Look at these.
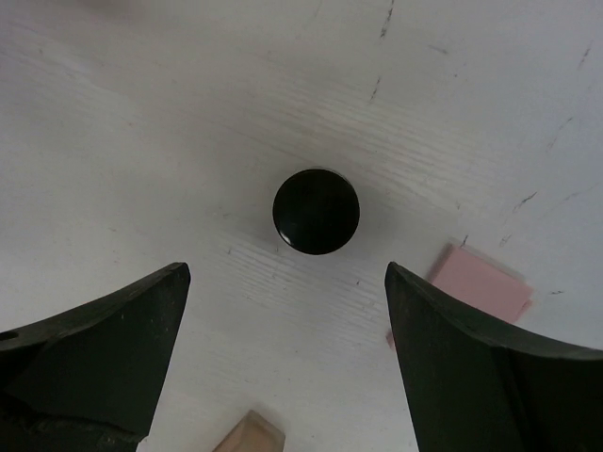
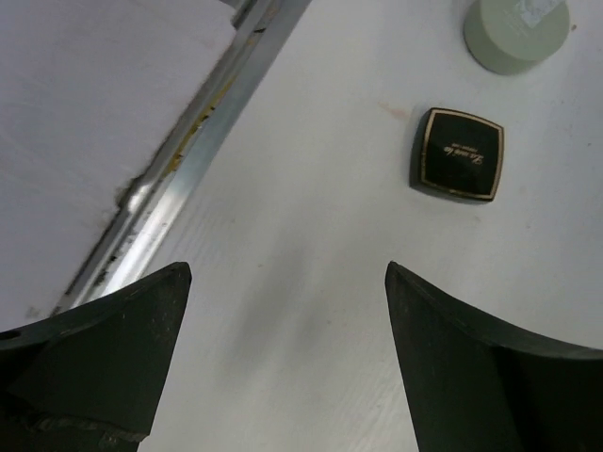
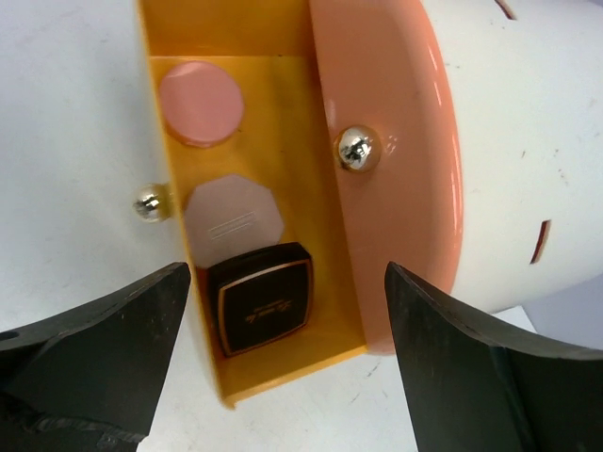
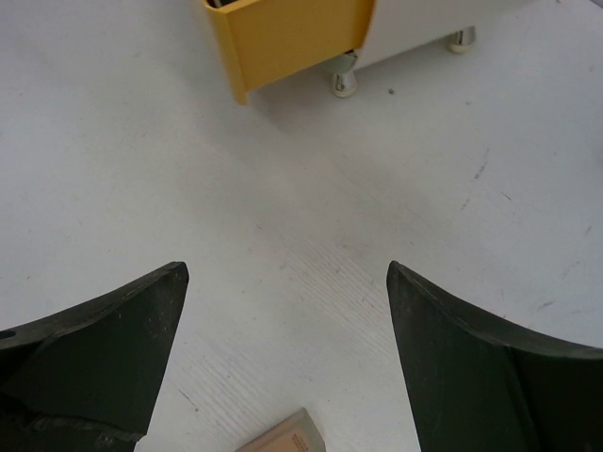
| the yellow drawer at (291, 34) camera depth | 8.1 inches |
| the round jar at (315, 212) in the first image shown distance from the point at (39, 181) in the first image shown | 7.1 inches |
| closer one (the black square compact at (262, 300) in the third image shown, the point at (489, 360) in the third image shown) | the point at (489, 360) in the third image shown |
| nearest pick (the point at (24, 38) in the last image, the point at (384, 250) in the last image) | the point at (384, 250) in the last image |
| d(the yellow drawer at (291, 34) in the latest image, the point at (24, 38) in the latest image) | 13.0 inches |
